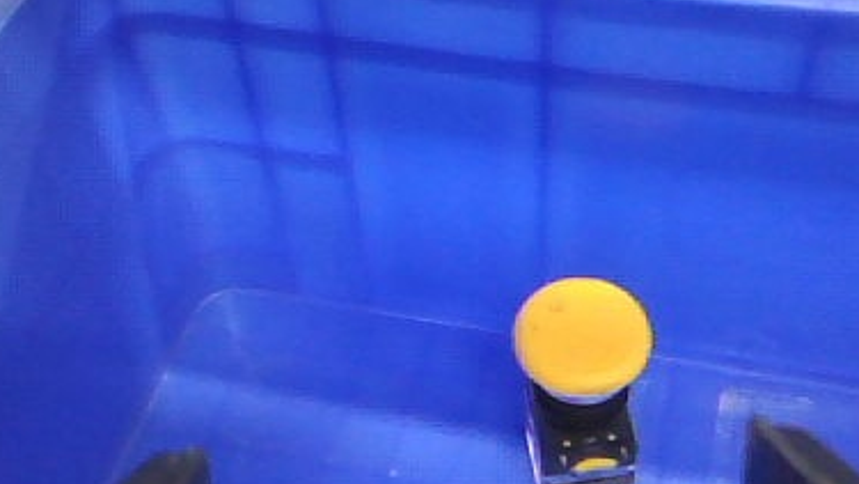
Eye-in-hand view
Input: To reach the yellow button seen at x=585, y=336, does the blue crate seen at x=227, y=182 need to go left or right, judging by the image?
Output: Right.
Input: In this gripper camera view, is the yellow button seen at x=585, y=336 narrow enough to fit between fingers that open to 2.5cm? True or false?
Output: False.
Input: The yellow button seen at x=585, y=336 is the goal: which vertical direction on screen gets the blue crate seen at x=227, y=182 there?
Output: Down.
